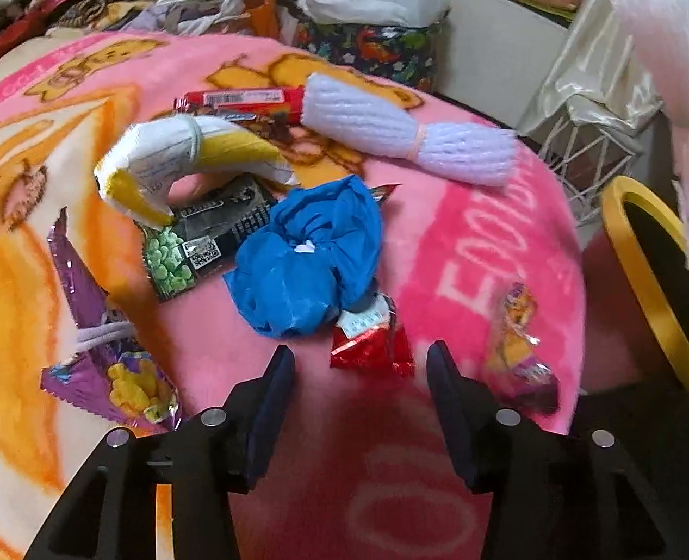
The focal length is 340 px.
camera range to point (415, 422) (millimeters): 118
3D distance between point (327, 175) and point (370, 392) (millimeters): 134
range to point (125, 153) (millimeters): 103
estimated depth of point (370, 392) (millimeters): 123
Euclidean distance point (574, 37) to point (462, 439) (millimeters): 1321
